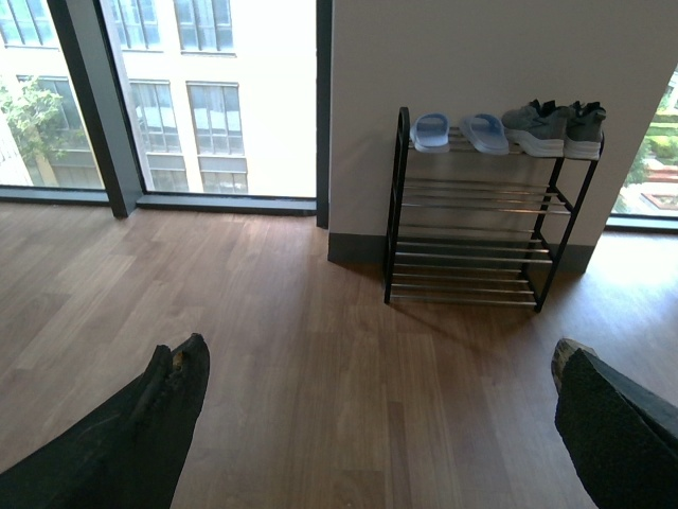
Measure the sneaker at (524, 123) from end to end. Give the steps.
True size ~ 16.1 cm
Opposite edges: (502, 117), (564, 134)
Size in pixels = sqrt((564 - 502)**2 + (134 - 117)**2) = 64 px
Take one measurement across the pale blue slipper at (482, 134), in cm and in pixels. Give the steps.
True size ~ 9.9 cm
Opposite edges: (463, 134), (503, 134)
Size in pixels = 503 - 463 = 40 px
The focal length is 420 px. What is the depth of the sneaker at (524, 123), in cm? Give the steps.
Distance from the camera = focal length * true size / size in pixels = 420 * 16.1 / 64 = 105.7 cm
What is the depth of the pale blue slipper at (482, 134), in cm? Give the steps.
Distance from the camera = focal length * true size / size in pixels = 420 * 9.9 / 40 = 104.0 cm
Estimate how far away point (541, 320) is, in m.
1.167
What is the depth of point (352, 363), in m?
1.020
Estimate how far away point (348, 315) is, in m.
1.173
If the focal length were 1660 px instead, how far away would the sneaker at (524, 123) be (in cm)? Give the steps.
Distance from the camera = focal length * true size / size in pixels = 1660 * 16.1 / 64 = 417.6 cm
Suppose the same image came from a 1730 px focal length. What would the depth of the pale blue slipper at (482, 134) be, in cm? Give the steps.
Distance from the camera = focal length * true size / size in pixels = 1730 * 9.9 / 40 = 428.2 cm
